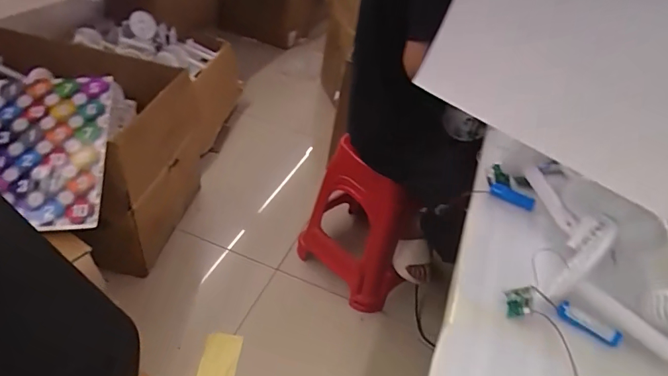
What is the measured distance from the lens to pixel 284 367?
1.389m

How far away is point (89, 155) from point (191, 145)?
0.511 m

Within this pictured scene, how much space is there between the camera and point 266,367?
1.373 m

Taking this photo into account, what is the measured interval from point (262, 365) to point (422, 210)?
702 mm

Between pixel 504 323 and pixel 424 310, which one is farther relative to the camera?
pixel 424 310

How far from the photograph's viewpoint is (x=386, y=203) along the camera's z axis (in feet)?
4.320

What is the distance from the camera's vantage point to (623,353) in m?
0.479

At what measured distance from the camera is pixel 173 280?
170.0cm

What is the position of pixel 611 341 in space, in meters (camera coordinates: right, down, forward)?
(0.311, 0.172, 0.490)

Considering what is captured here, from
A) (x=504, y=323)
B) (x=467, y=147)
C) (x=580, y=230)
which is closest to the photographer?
(x=504, y=323)

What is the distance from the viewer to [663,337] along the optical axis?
46.3cm

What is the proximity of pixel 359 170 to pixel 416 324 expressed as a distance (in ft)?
1.744

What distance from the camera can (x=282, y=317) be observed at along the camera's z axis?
153.5 cm

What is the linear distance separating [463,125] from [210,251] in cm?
104.2

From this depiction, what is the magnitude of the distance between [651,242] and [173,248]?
5.041 ft

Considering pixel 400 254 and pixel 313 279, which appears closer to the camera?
pixel 400 254

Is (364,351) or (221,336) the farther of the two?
(364,351)

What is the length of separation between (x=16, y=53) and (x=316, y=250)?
1329 mm

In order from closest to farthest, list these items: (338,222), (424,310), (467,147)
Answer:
(467,147), (424,310), (338,222)

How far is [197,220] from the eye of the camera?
163.3cm

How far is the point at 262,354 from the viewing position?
54.55 inches

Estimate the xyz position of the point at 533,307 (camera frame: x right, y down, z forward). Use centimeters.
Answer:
(22.5, 13.5, 49.2)

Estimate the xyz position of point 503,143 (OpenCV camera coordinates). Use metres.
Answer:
(0.262, -0.069, 0.677)
